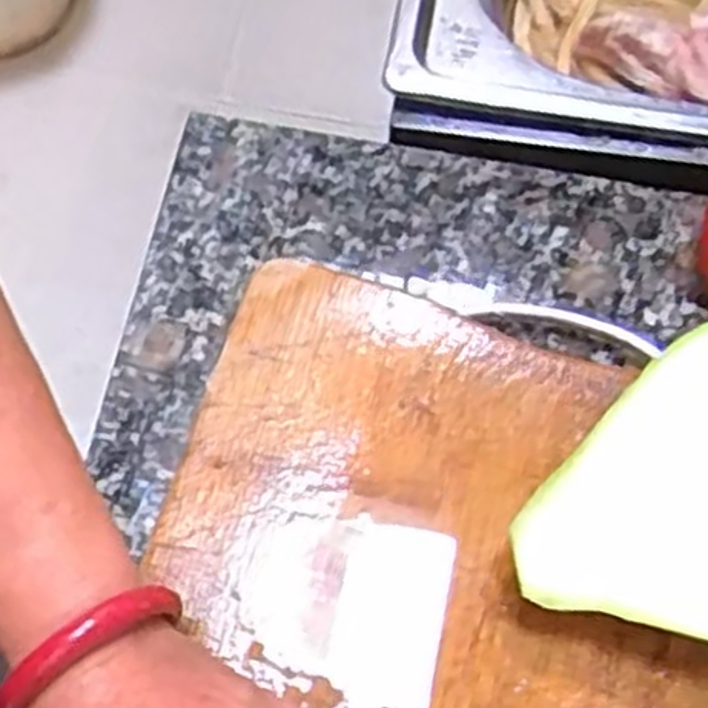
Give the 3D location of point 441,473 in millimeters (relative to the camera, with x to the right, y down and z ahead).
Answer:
(38, 52, 443)

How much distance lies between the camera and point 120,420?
0.476 meters

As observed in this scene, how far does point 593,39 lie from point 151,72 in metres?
0.844

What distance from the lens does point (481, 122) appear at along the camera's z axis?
1.815 ft

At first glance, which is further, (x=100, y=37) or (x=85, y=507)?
(x=100, y=37)

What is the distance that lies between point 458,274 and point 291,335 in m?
0.093

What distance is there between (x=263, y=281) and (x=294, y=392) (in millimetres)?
57

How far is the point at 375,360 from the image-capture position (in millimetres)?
464

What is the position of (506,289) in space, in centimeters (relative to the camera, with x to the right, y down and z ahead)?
(7.3, -3.1, 49.4)

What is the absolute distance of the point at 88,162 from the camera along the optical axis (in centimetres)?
138.1

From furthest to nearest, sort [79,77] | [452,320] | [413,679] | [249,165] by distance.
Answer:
[79,77] > [249,165] > [452,320] > [413,679]

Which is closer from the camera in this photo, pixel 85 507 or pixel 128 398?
pixel 85 507

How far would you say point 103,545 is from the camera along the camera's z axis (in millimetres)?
369

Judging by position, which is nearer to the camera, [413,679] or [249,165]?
[413,679]

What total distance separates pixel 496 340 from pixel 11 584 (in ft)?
0.763

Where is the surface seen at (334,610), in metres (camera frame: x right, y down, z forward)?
(-0.008, 0.108, 0.425)

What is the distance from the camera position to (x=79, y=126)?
4.562 ft

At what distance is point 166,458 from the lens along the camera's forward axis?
0.469 meters

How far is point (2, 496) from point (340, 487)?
148mm

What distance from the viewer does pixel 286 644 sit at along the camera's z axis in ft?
1.372

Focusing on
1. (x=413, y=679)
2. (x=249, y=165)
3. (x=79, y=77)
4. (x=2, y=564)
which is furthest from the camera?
(x=79, y=77)

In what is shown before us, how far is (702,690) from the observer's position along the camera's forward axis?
0.404 meters

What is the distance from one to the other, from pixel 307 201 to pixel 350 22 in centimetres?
101.1
